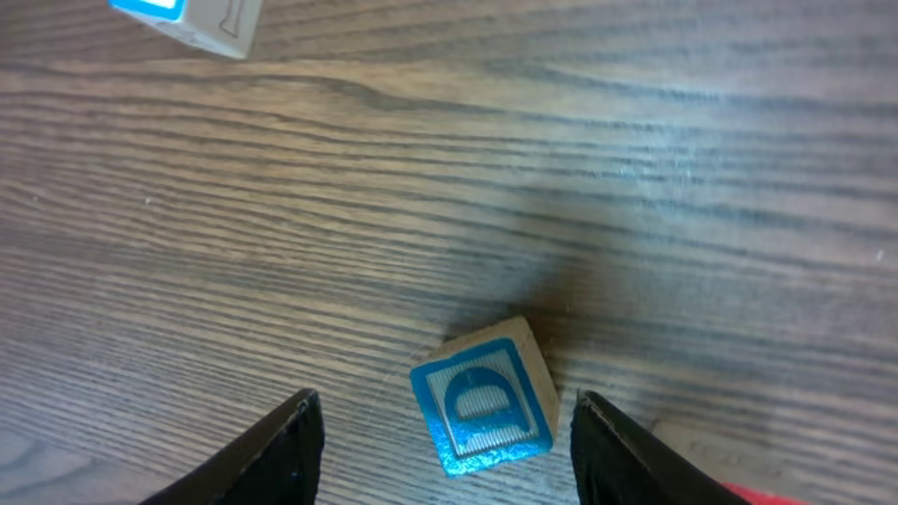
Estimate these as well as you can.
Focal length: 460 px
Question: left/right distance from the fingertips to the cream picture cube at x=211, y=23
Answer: Maybe 7.7 cm to the left.

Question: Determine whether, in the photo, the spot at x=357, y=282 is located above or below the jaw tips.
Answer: The spot at x=357, y=282 appears above the jaw tips in the photo.

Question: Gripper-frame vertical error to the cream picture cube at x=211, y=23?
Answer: You'd move 7.8 cm up.

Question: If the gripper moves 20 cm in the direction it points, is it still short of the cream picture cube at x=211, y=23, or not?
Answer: no

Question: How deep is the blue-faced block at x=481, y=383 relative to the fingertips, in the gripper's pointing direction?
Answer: 1.5 cm forward.

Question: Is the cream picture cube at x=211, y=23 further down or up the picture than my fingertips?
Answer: In the picture, the cream picture cube at x=211, y=23 appears further up.

